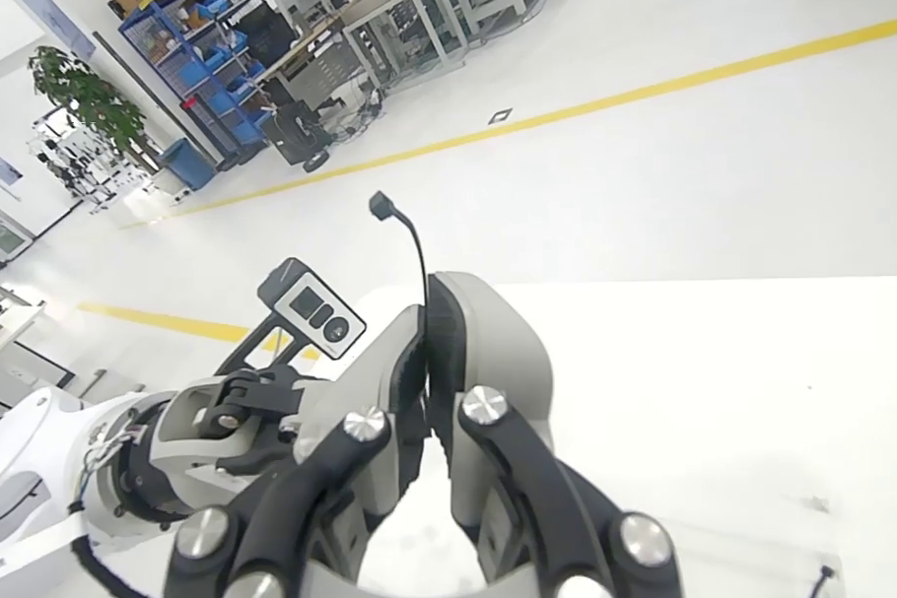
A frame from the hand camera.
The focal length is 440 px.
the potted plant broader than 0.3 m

yes

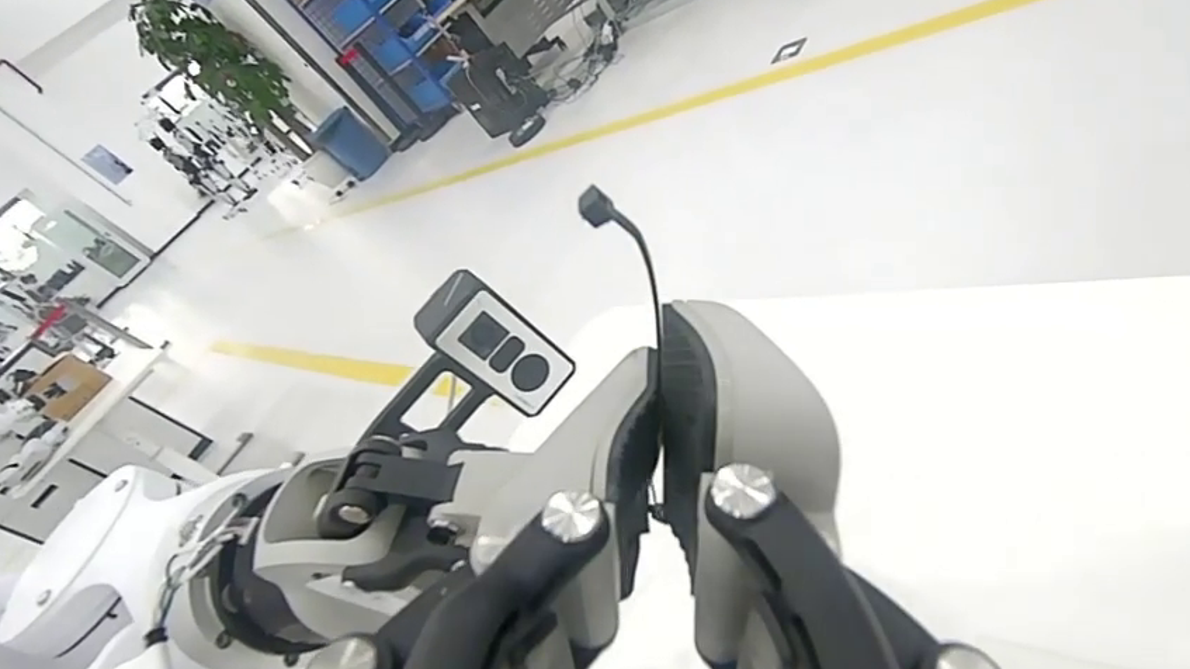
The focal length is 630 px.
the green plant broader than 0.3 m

yes

